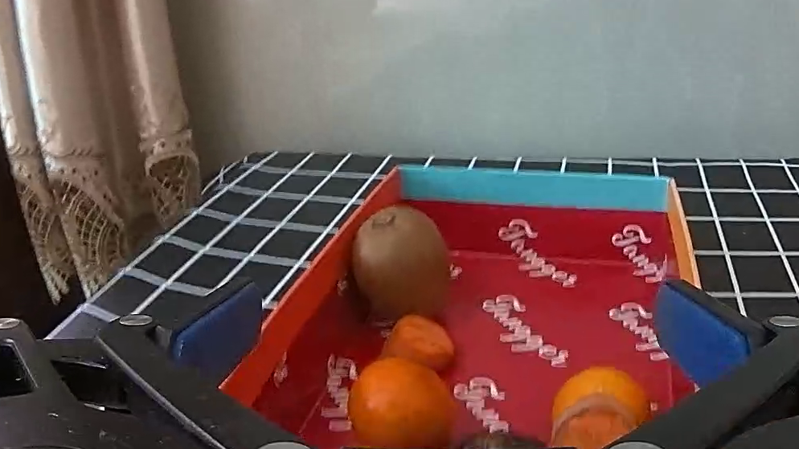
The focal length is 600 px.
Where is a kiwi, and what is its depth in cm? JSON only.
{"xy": [400, 253], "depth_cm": 28.1}
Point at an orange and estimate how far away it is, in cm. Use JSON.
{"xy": [400, 402], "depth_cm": 20.5}
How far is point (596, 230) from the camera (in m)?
0.347
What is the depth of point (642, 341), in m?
0.281
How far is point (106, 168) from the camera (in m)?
0.528
